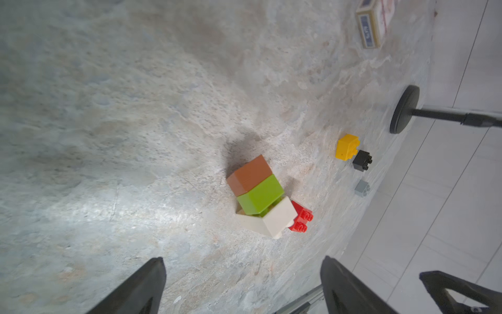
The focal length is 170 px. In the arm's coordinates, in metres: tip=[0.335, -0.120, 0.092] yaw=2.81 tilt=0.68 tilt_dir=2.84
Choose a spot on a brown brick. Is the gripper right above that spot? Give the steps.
Brown brick: pixel (255, 171)
Spot straight below the gripper: (187, 196)
Gap right in the picture ≈ 0.049 m
Gap up in the picture ≈ 0.018 m
Picture right, in the arm's axes = (cos(yaw), sin(yaw)) = (cos(2.81), sin(2.81)) = (-0.946, 0.326)
Picture up, in the arm's axes = (-sin(yaw), cos(yaw)) = (-0.326, -0.946)
Move = gap right × picture right + gap up × picture up = 0.049 × (-0.946, 0.326) + 0.018 × (-0.326, -0.946) = (-0.052, -0.001) m
Goal = tip + move = (0.335, -0.120) + (-0.052, -0.001) = (0.283, -0.121) m
Length of the move = √((-0.052)² + (-0.001)²) = 0.052 m
Lined up (within 0.02 m)? 0.052 ≥ 0.02, so no
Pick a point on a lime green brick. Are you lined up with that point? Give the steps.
Lime green brick: pixel (258, 198)
Spot straight below the gripper: (187, 196)
Gap right in the picture ≈ 0.043 m
Gap up in the picture ≈ 0.001 m
Picture right, in the arm's axes = (cos(yaw), sin(yaw)) = (cos(2.81), sin(2.81)) = (-0.946, 0.326)
Picture up, in the arm's axes = (-sin(yaw), cos(yaw)) = (-0.326, -0.946)
Move = gap right × picture right + gap up × picture up = 0.043 × (-0.946, 0.326) + 0.001 × (-0.326, -0.946) = (-0.041, 0.013) m
Goal = tip + move = (0.335, -0.120) + (-0.041, 0.013) = (0.294, -0.107) m
Length of the move = √((-0.041)² + 0.013²) = 0.043 m
Lined up (within 0.02 m)? 0.043 ≥ 0.02, so no
